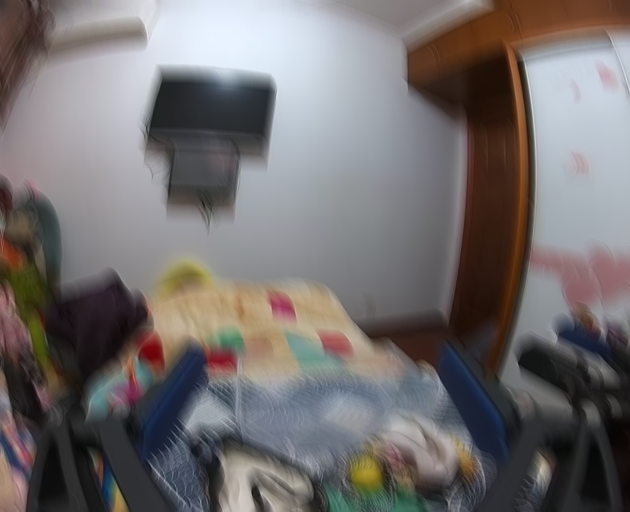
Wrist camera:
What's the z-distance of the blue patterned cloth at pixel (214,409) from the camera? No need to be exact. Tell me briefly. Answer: Roughly 13 in.
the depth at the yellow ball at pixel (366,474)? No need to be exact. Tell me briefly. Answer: Estimated at 8 in.
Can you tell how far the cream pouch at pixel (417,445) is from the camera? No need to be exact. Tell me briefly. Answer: It's about 8 in away.
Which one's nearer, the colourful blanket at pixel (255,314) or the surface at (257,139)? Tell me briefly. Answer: That's the colourful blanket at pixel (255,314).
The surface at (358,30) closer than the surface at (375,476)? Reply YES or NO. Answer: NO
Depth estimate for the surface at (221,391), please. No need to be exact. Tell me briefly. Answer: Around 15 in.
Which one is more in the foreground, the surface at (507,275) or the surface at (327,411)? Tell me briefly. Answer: Pretty sure it's the surface at (327,411).
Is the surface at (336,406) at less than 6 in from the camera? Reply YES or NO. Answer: NO
